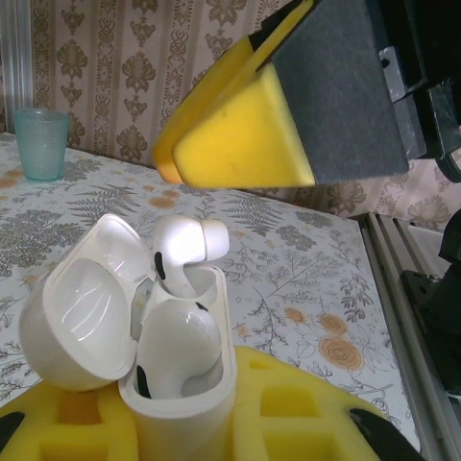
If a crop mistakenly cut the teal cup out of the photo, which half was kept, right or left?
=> Right
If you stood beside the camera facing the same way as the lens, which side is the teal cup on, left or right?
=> Left
